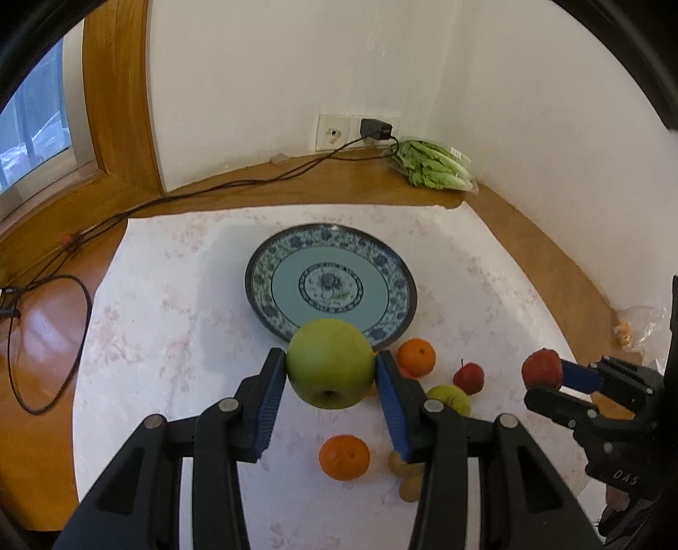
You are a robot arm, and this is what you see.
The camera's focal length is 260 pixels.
At what distance from the camera does the point at <269, 220> appear in inches?
13.5

How much more remote from the camera is the point at <451, 253> than the point at <333, 375> in inches?
9.6

Has the point at <535, 304> got more than 22 inches of space between it and the camera?
no

Can you see whether the point at <421, 191> or the point at <454, 365> is farther from the camera?
point at <421, 191>

What's the z-distance of the point at <476, 477> from the camera in inches?
6.3

